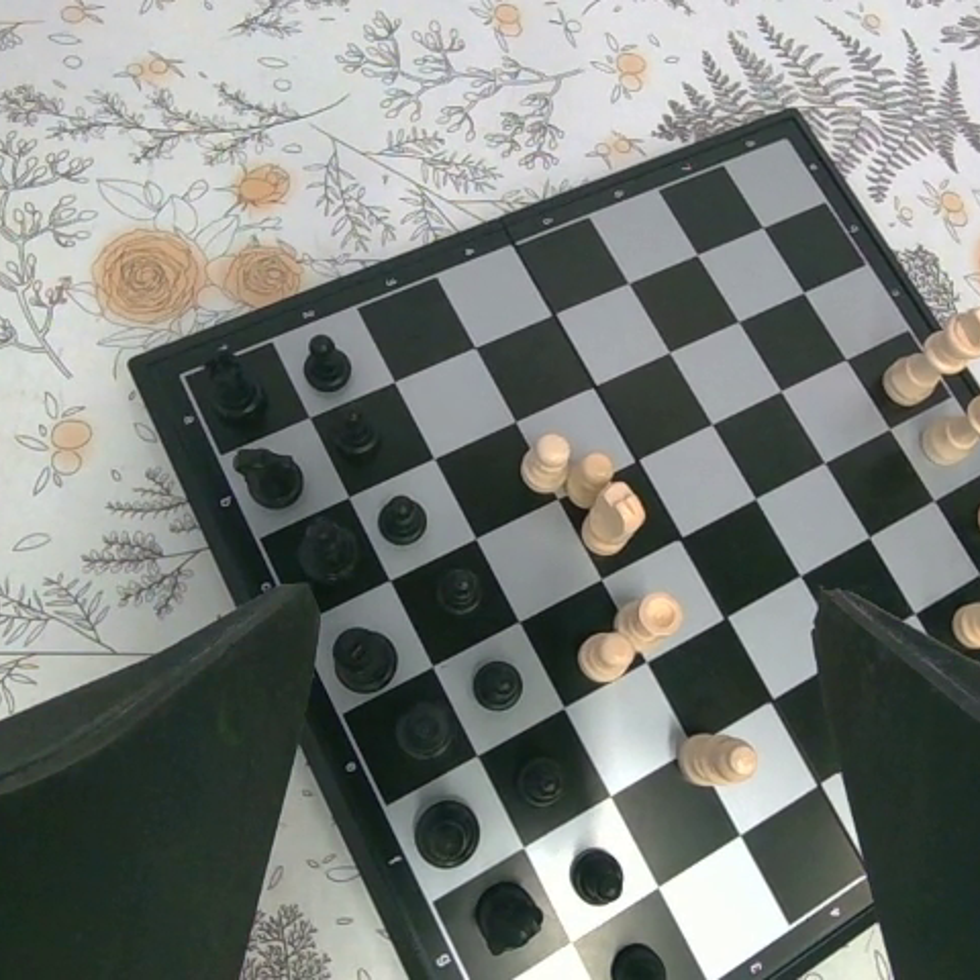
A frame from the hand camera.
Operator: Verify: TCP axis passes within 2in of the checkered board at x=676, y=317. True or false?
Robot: false
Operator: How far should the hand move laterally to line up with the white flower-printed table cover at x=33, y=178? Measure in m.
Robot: The side offset from the fingertips to the white flower-printed table cover at x=33, y=178 works out to 0.203m to the left.
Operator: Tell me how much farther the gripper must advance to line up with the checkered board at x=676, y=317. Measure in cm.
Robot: For the fingertips to be even with the checkered board at x=676, y=317, the arm must advance 18.5cm.
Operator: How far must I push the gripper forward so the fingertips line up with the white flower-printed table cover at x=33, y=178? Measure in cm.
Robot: Counting only the direction the gripper points, the white flower-printed table cover at x=33, y=178 is ahead of the jaw tips by 21.8cm.
